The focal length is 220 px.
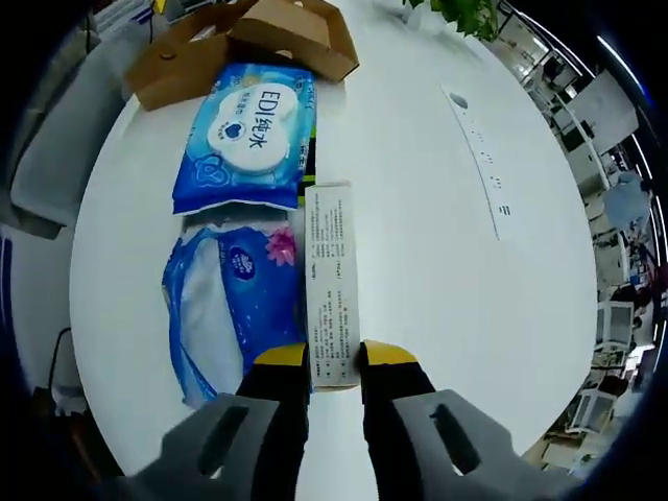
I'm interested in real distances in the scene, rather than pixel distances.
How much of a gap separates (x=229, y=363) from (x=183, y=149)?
225mm

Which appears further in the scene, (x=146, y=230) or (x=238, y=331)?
(x=146, y=230)

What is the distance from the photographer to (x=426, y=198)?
214 millimetres

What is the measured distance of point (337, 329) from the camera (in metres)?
0.115

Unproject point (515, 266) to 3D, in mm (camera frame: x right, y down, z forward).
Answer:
(238, 27, 218)

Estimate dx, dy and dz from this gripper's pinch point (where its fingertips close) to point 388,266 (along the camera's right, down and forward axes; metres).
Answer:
(0.036, -0.037, 0.063)

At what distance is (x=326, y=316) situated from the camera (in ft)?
0.390

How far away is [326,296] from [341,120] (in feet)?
0.653

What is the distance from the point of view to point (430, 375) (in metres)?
0.173

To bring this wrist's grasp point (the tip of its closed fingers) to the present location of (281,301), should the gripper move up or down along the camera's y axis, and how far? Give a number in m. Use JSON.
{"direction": "up", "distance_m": 0.023}

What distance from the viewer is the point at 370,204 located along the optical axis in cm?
20.2

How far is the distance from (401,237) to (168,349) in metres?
0.245

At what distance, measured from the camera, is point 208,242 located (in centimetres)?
11.8

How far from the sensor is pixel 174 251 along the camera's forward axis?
0.133 meters

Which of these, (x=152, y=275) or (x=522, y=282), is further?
(x=522, y=282)

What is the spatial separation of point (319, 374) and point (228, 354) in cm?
5.2

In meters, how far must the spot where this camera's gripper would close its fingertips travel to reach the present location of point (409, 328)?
0.079

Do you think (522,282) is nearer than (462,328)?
No

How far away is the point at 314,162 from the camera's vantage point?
7.61 inches

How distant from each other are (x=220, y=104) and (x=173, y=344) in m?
0.204

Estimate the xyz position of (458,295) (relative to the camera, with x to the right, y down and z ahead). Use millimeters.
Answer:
(126, 51, 196)

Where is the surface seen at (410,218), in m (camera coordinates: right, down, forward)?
(0.074, -0.027, 0.206)

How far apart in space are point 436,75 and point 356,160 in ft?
1.026

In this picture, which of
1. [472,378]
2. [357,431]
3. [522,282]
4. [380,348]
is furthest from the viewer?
[522,282]

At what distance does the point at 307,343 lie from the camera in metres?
0.108

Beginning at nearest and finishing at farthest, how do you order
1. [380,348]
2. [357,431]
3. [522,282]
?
[380,348] → [357,431] → [522,282]

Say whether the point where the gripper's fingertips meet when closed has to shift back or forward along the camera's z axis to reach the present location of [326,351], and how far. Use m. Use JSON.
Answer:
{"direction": "back", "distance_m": 0.021}
